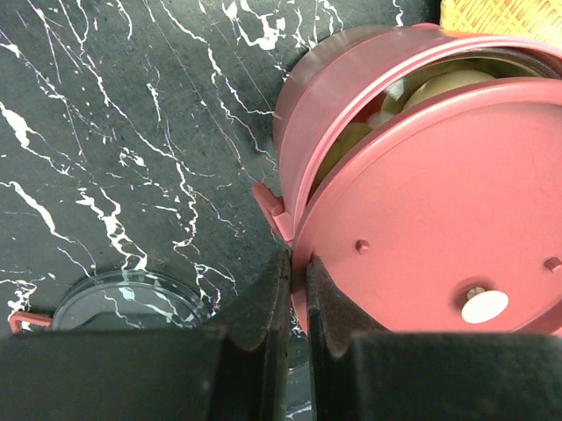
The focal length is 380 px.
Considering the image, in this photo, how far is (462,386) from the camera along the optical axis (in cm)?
3.0

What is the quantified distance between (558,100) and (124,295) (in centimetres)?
35.8

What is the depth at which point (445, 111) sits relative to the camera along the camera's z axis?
0.358ft

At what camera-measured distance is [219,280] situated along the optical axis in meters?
0.364

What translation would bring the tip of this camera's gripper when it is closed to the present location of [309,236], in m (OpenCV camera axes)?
(0.003, -0.010, -0.017)

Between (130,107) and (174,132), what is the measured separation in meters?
0.034

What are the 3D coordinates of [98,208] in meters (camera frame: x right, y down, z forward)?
(-0.149, -0.002, 0.319)

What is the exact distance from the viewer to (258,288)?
0.104 m

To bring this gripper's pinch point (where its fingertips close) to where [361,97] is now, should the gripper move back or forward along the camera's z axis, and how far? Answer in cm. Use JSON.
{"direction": "back", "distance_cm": 2.0}

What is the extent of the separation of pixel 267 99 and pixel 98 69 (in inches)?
4.66

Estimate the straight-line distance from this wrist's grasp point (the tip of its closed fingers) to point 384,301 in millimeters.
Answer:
46

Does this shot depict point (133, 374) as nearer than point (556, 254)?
Yes

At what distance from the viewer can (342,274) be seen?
0.153m

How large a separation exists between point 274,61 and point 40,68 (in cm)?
16.0

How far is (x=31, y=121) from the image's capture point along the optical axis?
0.928 ft

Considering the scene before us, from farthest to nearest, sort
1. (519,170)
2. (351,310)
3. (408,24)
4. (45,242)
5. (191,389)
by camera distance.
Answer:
(45,242)
(408,24)
(519,170)
(351,310)
(191,389)

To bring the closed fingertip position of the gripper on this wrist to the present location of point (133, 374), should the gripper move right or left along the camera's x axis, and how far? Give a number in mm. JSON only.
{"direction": "left", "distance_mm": 19}

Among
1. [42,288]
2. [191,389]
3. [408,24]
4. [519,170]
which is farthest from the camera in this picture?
[42,288]

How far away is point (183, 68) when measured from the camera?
10.80 inches

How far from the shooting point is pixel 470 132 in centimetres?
12.3

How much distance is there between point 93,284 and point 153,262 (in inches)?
2.13

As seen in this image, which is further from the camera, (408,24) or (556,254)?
(408,24)

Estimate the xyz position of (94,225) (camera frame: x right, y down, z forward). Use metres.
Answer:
(-0.156, 0.013, 0.326)

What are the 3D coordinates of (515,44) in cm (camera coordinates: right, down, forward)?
(8.0, -5.7, 12.4)

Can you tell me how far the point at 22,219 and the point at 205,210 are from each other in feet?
0.479

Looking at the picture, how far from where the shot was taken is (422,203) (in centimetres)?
13.8

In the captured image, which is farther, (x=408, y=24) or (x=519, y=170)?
(x=408, y=24)
